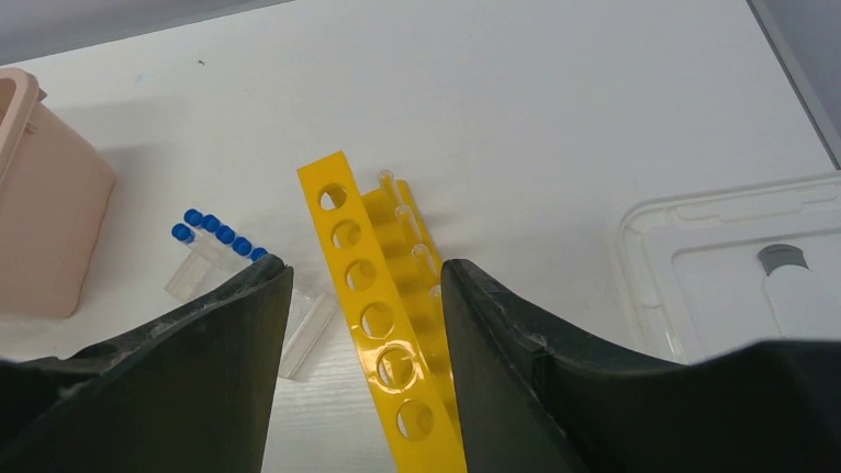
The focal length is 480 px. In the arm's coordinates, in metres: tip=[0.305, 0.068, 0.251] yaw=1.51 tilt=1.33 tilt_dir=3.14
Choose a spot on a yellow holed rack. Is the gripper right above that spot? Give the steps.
Yellow holed rack: pixel (380, 250)
Where the gripper would land: (427, 349)
Gap right in the picture ~ -0.028 m
Gap up in the picture ~ 0.063 m
Picture right, in the arm's axes = (cos(yaw), sin(yaw)) = (cos(1.51), sin(1.51)) = (0.061, 0.998)
Picture up, in the arm's axes = (-sin(yaw), cos(yaw)) = (-0.998, 0.061)
Move = gap right * picture right + gap up * picture up = -0.028 * (0.061, 0.998) + 0.063 * (-0.998, 0.061) = (-0.065, -0.024) m
New position = tip + move = (0.305, 0.068) + (-0.065, -0.024) = (0.240, 0.044) m
Length of the move = sqrt((-0.065)**2 + (-0.024)**2) = 0.069 m
Lined up (within 0.02 m)? 0.069 >= 0.02, so no
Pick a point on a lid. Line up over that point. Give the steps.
Lid: pixel (729, 254)
Where the gripper would land: (427, 349)
Gap right in the picture ~ 0.221 m
Gap up in the picture ~ 0.073 m
Picture right, in the arm's axes = (cos(yaw), sin(yaw)) = (cos(1.51), sin(1.51)) = (0.061, 0.998)
Picture up, in the arm's axes = (-sin(yaw), cos(yaw)) = (-0.998, 0.061)
Move = gap right * picture right + gap up * picture up = 0.221 * (0.061, 0.998) + 0.073 * (-0.998, 0.061) = (-0.059, 0.225) m
New position = tip + move = (0.305, 0.068) + (-0.059, 0.225) = (0.246, 0.293) m
Length of the move = sqrt((-0.059)**2 + 0.225**2) = 0.233 m
Already lined up (within 0.02 m)? 0.233 >= 0.02, so no
